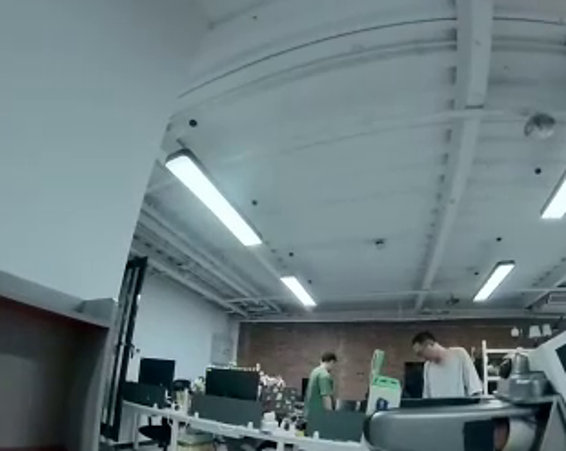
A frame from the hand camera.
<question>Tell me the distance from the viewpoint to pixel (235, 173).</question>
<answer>2.495 m</answer>
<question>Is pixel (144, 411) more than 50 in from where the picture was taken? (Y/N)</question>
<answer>Y</answer>
